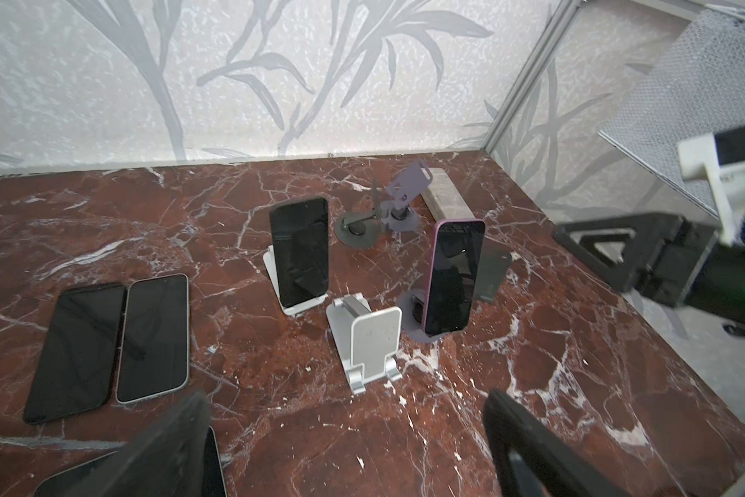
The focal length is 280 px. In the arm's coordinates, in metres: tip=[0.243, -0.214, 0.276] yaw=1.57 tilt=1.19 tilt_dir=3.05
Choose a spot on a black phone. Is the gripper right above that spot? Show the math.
Black phone: at (70, 387)
Where the gripper would land: (294, 473)
Offset right in the picture: about -0.246 m
Offset up in the picture: about 0.067 m
Picture right, in the arm's axes = (cos(yaw), sin(yaw)) = (cos(1.57), sin(1.57)) = (0.001, 1.000)
Picture up, in the arm's axes = (-sin(yaw), cos(yaw)) = (-1.000, 0.001)
Move = offset right * picture right + offset up * picture up = -0.246 * (0.001, 1.000) + 0.067 * (-1.000, 0.001) = (-0.067, -0.246) m
New position = tip + move = (0.243, -0.214) + (-0.067, -0.246) = (0.176, -0.460) m
Length of the move = sqrt((-0.067)^2 + (-0.246)^2) = 0.255 m
Lined up (within 0.02 m)? 0.255 >= 0.02, so no
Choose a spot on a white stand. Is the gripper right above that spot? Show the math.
White stand: at (365, 332)
Where the gripper would land: (294, 473)
Offset right in the picture: about 0.063 m
Offset up in the picture: about 0.116 m
Picture right, in the arm's axes = (cos(yaw), sin(yaw)) = (cos(1.57), sin(1.57)) = (0.001, 1.000)
Picture up, in the arm's axes = (-sin(yaw), cos(yaw)) = (-1.000, 0.001)
Move = offset right * picture right + offset up * picture up = 0.063 * (0.001, 1.000) + 0.116 * (-1.000, 0.001) = (-0.116, 0.063) m
New position = tip + move = (0.243, -0.214) + (-0.116, 0.063) = (0.127, -0.151) m
Length of the move = sqrt((-0.116)^2 + 0.063^2) = 0.132 m
Lined up (within 0.02 m)? 0.132 >= 0.02, so no
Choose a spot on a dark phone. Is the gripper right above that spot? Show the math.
Dark phone: at (299, 220)
Where the gripper would land: (294, 473)
Offset right in the picture: about -0.027 m
Offset up in the picture: about 0.213 m
Picture right, in the arm's axes = (cos(yaw), sin(yaw)) = (cos(1.57), sin(1.57)) = (0.001, 1.000)
Picture up, in the arm's axes = (-sin(yaw), cos(yaw)) = (-1.000, 0.001)
Move = offset right * picture right + offset up * picture up = -0.027 * (0.001, 1.000) + 0.213 * (-1.000, 0.001) = (-0.213, -0.027) m
New position = tip + move = (0.243, -0.214) + (-0.213, -0.027) = (0.030, -0.241) m
Length of the move = sqrt((-0.213)^2 + (-0.027)^2) = 0.215 m
Lined up (within 0.02 m)? 0.215 >= 0.02, so no
